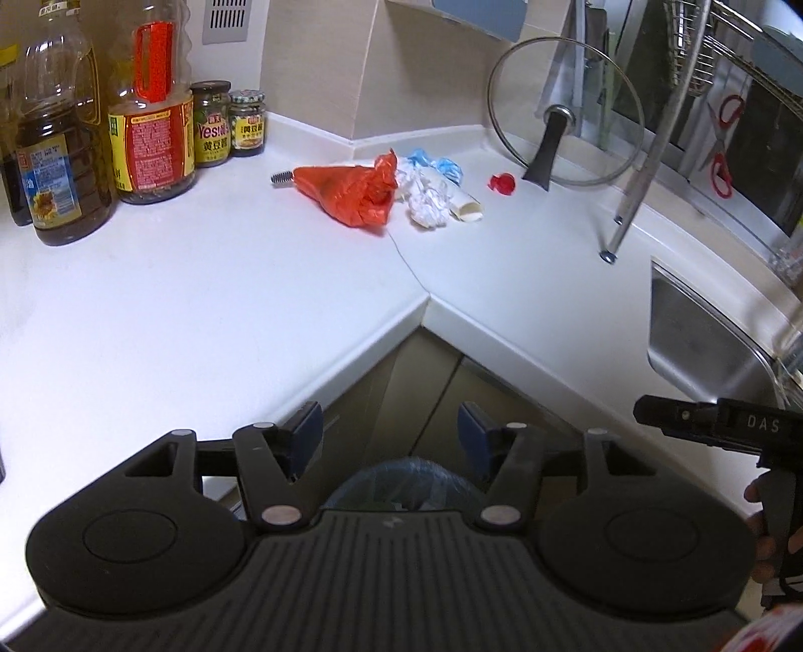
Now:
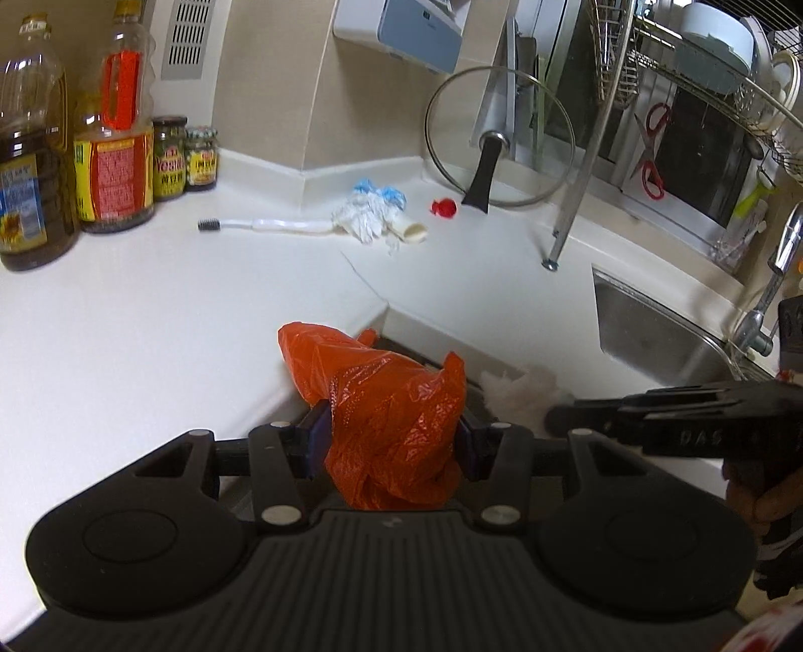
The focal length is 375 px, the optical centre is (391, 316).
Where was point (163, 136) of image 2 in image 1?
[205, 102]
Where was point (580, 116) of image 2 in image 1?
[651, 94]
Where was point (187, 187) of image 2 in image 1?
[232, 152]
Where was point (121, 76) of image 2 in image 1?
[152, 48]
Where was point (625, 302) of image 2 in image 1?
[681, 301]
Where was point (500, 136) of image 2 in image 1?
[565, 111]
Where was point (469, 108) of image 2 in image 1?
[534, 78]
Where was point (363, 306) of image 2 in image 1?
[402, 294]
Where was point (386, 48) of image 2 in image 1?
[442, 14]
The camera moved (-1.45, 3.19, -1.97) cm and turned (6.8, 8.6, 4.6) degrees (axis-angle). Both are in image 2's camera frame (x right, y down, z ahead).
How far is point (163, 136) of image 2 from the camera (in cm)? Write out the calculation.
Match in image 1: (205, 102)
Lens distortion: too large to triangulate
Estimated depth ≈ 41.2 cm
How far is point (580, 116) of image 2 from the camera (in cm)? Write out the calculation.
Match in image 1: (651, 94)
Lens distortion: too large to triangulate
Estimated depth ≈ 79.7 cm
